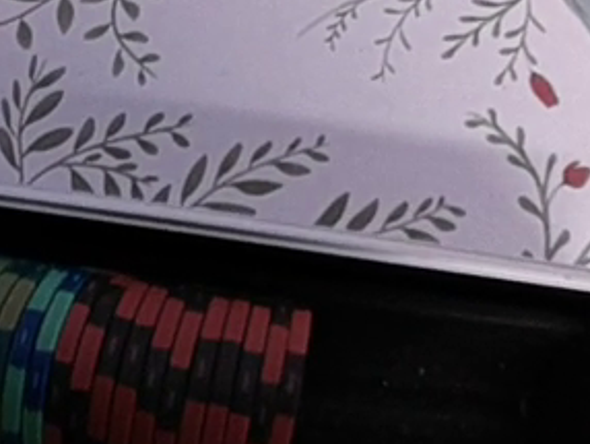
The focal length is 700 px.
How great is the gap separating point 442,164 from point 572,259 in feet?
0.14

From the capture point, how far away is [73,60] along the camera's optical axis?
15.7 cm

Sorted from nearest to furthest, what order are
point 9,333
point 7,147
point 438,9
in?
point 9,333 → point 7,147 → point 438,9

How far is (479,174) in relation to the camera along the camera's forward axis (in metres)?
0.17

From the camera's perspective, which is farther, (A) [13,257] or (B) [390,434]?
(B) [390,434]

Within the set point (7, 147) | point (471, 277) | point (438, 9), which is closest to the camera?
point (471, 277)

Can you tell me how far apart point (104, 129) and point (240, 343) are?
6.9 centimetres

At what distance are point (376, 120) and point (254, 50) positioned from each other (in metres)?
0.03

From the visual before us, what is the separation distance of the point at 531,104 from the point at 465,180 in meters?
0.03

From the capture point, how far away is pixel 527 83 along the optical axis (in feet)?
0.57

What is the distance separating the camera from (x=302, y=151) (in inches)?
6.35

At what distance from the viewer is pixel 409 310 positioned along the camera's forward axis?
13.2 centimetres

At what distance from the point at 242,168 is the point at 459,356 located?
0.06 m

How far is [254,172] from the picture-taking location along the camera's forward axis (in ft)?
0.52

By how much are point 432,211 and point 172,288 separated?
71 mm

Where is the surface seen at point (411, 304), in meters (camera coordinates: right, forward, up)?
(0.022, 0.132, -0.016)

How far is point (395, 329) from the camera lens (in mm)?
137

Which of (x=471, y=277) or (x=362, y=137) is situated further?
(x=362, y=137)

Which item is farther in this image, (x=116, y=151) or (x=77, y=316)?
(x=116, y=151)

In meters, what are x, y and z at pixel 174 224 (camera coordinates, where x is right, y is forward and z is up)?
(-0.021, 0.121, 0.000)

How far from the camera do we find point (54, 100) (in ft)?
0.51

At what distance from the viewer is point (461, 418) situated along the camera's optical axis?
150 millimetres

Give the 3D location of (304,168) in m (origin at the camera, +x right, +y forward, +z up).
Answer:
(0.002, 0.161, 0.012)
